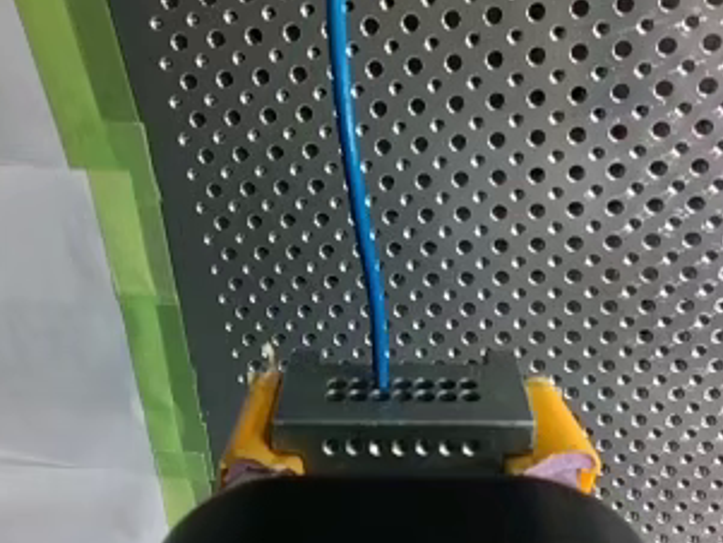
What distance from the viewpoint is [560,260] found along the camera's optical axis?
1.325 ft

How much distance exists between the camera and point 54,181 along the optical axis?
0.438 metres

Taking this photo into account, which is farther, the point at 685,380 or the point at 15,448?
the point at 15,448

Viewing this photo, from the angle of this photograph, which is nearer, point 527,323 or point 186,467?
point 527,323

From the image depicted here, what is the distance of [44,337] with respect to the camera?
0.503 meters

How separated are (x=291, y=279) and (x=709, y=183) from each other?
9.33 inches

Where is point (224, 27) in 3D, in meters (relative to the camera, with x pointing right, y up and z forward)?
(-0.069, 0.124, 0.376)

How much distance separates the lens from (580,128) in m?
0.368

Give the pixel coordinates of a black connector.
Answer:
[402,404]

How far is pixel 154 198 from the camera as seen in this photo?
0.429 m

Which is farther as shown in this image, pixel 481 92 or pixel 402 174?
pixel 402 174

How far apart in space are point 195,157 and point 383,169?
0.106m

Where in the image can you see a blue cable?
[359,205]

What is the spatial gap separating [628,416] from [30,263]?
0.389 m

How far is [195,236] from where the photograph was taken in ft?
1.430

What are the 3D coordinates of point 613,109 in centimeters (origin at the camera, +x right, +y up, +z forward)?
(12.6, 8.1, 35.9)

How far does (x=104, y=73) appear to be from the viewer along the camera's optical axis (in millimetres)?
400

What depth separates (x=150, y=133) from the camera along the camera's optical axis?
41.1 cm

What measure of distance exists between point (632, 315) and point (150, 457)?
1.150 ft
